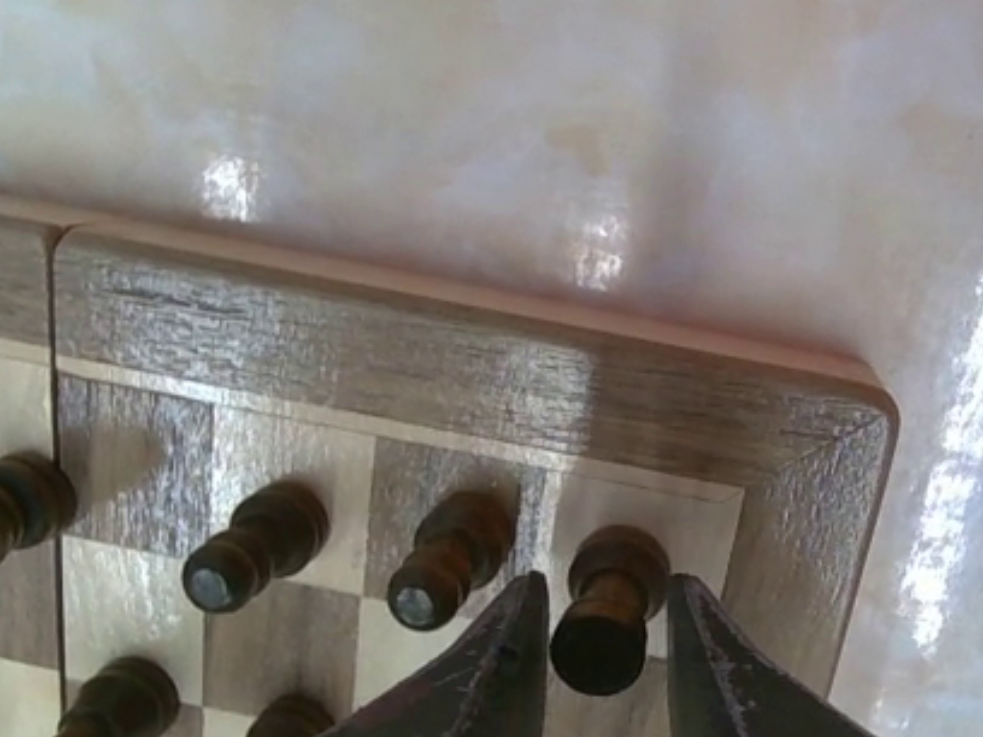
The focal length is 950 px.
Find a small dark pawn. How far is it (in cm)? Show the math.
Pixel: (280, 526)
Opposite edges: (229, 524), (282, 577)
Size in pixels = √((282 − 229)² + (577 − 524)²) = 75 px
Real size ≈ 1.2 cm
Depth = focal length × real size / size in pixels = 950 × 1.2 / 75 = 15.2 cm
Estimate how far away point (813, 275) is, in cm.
16.9
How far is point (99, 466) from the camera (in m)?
0.168
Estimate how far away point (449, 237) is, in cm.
17.4
